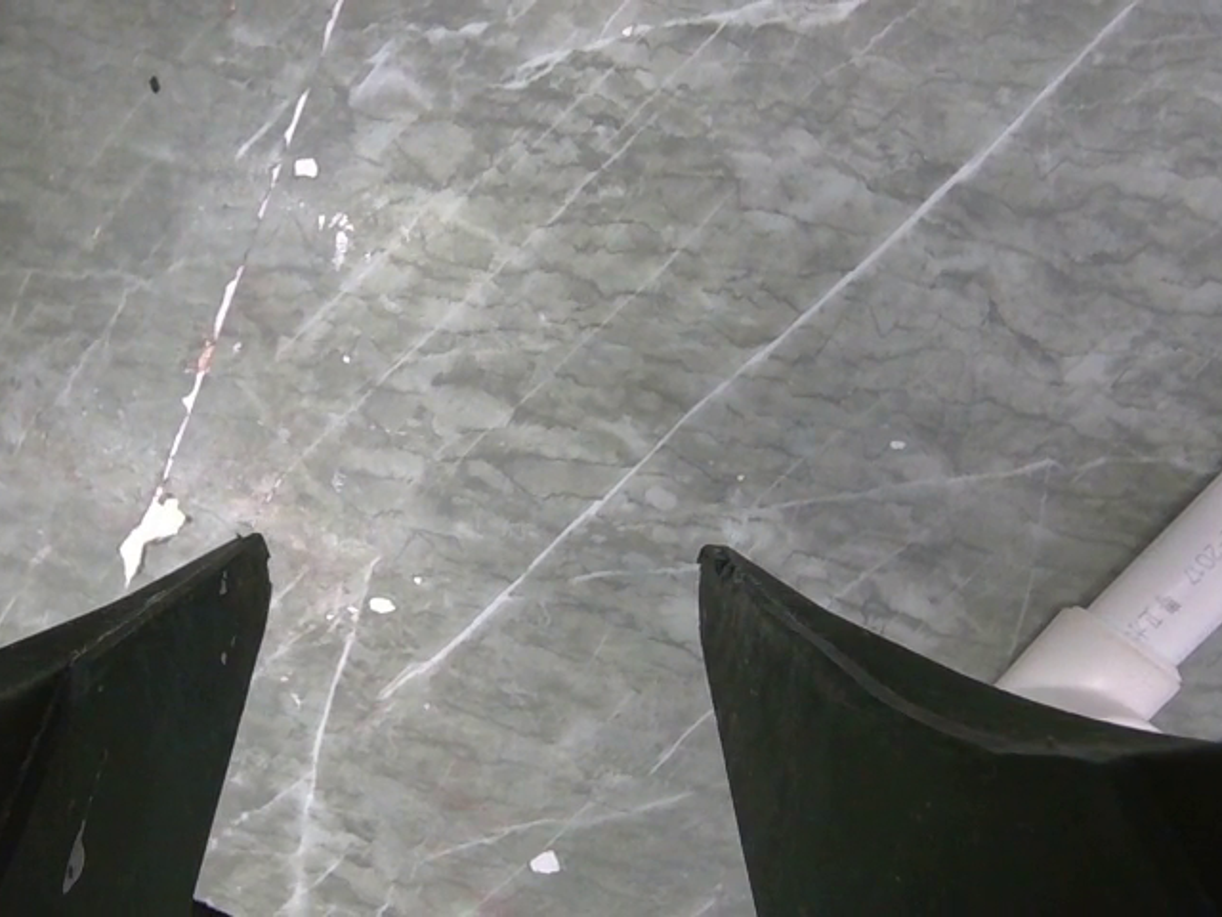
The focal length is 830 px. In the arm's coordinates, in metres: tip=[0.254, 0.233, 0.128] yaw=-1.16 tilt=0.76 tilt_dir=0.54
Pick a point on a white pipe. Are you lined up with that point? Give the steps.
White pipe: pixel (1098, 663)
Spot straight below the gripper: (538, 469)
Offset right in the picture ~ 0.159 m
Offset up in the picture ~ -0.048 m
Picture right, in the arm's axes = (cos(yaw), sin(yaw)) = (cos(-1.16), sin(-1.16)) = (0.399, -0.917)
Picture up, in the arm's axes = (-sin(yaw), cos(yaw)) = (0.917, 0.399)
Move = offset right * picture right + offset up * picture up = 0.159 * (0.399, -0.917) + (-0.048) * (0.917, 0.399) = (0.019, -0.165) m
Target = tip + move = (0.254, 0.233) + (0.019, -0.165) = (0.273, 0.068) m
Length of the move = sqrt(0.019**2 + (-0.165)**2) = 0.166 m
Lined up (within 0.02 m)? 0.166 >= 0.02, so no
